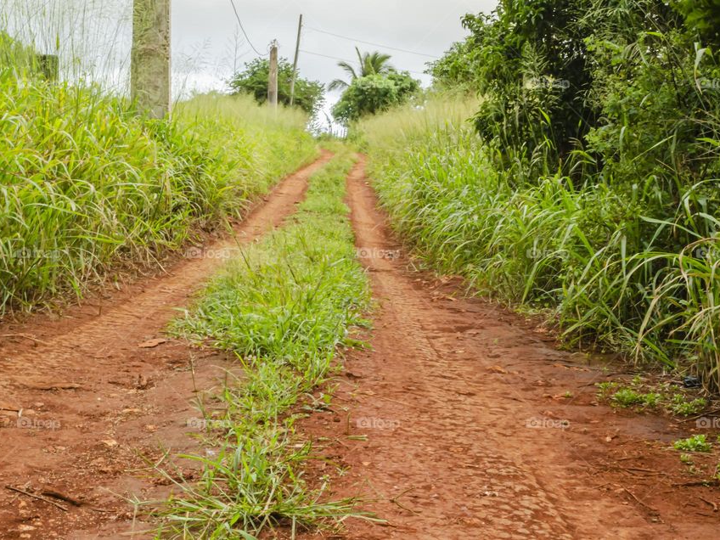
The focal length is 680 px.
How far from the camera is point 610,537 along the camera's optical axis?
2.26 m

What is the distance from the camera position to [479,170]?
7774 millimetres

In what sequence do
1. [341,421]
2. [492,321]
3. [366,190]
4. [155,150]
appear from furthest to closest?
[366,190]
[155,150]
[492,321]
[341,421]

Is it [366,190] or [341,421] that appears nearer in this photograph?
[341,421]

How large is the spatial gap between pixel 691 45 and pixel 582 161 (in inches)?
60.6

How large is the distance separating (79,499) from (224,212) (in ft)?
19.8

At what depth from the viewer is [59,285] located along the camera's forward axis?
15.8 ft

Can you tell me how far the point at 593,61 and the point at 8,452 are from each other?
4623 millimetres

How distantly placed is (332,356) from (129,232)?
2980 millimetres

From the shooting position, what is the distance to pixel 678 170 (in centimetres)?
411

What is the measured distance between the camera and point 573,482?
2.70m

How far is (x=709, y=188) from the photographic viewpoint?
394cm

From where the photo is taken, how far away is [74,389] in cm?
348

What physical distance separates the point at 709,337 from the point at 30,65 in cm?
558

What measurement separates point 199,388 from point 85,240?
7.26ft

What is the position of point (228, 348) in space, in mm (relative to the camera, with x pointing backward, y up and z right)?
(-3879, -450, -752)

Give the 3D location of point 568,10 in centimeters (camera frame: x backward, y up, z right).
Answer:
(-611, 235, 188)

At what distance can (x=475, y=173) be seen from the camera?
25.5ft

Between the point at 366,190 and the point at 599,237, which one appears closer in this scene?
the point at 599,237

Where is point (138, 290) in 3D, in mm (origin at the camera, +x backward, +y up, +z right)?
(-5481, -169, -1791)

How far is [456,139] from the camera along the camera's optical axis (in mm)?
9700

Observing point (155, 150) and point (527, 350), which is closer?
point (527, 350)

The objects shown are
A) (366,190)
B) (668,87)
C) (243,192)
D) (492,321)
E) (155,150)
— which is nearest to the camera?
(668,87)
